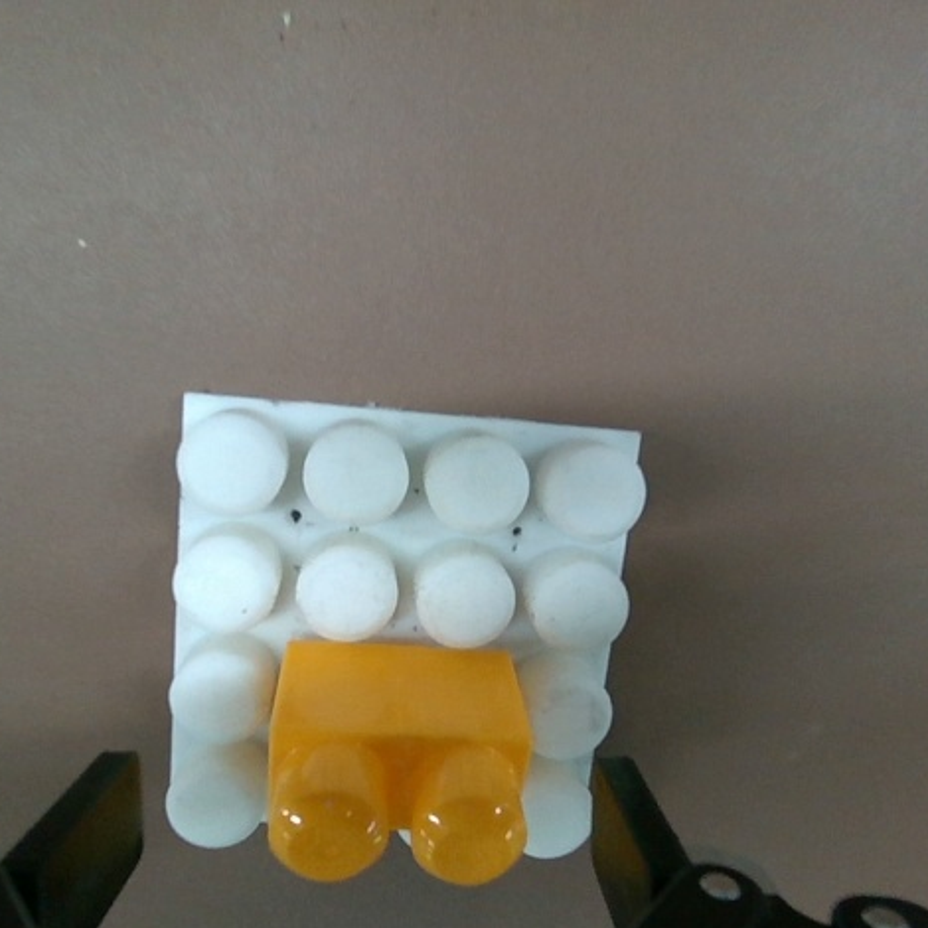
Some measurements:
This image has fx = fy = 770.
Q1. Tool tip moves 3cm along its heading. Still short of the yellow block at <401, 741> afterwards? Return a boolean.
A1. False

Q2. need to line up on the yellow block at <401, 741>, how much each way
(Unit: cm)
A2. Right 0.6cm, then up 0.0cm

